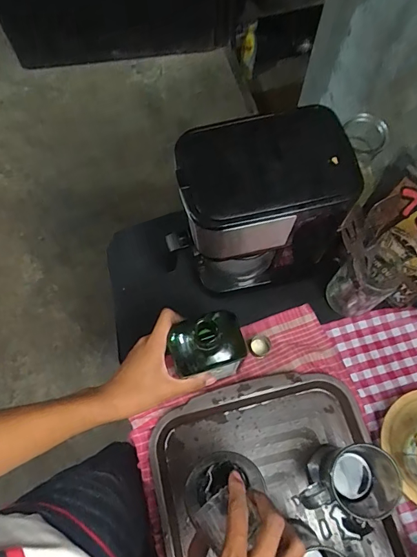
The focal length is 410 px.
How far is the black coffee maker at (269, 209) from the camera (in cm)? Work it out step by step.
Endpoints: (186, 214), (363, 180)
True size ≈ 24.8 cm
Size in pixels = √((363 − 186)² + (214 − 180)²) = 180 px
Depth = focal length × true size / size in pixels = 410 × 24.8 / 180 = 56.5 cm
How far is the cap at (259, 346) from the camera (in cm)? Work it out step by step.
Endpoints: (259, 335), (259, 357)
True size ≈ 3.5 cm
Size in pixels = 357 − 335 = 22 px
Depth = focal length × true size / size in pixels = 410 × 3.5 / 22 = 65.2 cm
